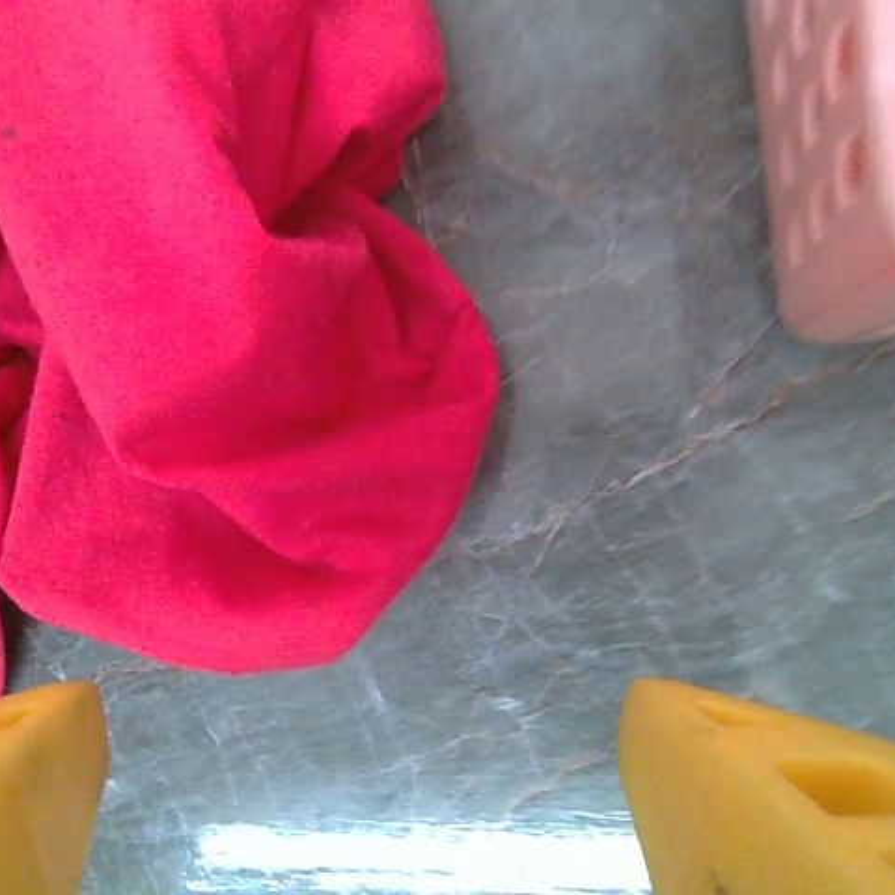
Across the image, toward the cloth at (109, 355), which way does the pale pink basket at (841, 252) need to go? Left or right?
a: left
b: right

a

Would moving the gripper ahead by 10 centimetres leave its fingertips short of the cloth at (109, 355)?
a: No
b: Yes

a

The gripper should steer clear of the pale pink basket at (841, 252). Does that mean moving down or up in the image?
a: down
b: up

a

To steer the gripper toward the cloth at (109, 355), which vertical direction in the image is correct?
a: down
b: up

b

